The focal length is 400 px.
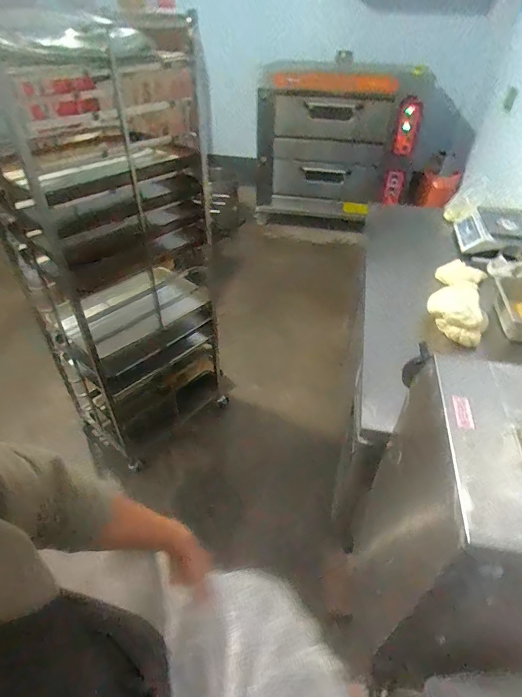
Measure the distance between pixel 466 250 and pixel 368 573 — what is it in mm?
1457

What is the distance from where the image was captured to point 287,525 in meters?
1.65

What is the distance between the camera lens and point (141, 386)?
1.87m

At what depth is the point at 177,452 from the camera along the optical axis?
6.414 feet

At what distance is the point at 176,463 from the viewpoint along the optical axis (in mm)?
1914

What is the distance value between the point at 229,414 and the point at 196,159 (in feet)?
3.88

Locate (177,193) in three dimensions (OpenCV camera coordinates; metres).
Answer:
(-0.302, -0.547, 1.490)

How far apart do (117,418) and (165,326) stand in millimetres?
670

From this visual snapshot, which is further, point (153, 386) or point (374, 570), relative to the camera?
point (153, 386)

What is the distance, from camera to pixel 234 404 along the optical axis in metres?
2.07

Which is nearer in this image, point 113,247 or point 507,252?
point 113,247

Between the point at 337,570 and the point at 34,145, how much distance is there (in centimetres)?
182.7

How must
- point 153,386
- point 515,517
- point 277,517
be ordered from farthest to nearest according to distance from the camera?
point 153,386
point 277,517
point 515,517

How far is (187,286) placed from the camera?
1832 millimetres

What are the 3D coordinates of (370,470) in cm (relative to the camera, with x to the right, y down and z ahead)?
(45.1, 50.8, 159.3)

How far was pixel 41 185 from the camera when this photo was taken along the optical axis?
4.128ft

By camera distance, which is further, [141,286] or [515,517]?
[141,286]

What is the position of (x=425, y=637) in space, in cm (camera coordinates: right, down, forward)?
(34.3, 60.5, 77.3)

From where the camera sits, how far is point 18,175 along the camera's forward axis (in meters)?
1.27

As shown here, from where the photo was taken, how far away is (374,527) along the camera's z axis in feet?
4.82

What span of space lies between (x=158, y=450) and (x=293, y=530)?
0.78 m

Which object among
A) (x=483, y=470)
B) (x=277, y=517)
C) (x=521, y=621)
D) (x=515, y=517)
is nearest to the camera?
(x=515, y=517)

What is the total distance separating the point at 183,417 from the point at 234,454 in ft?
1.13
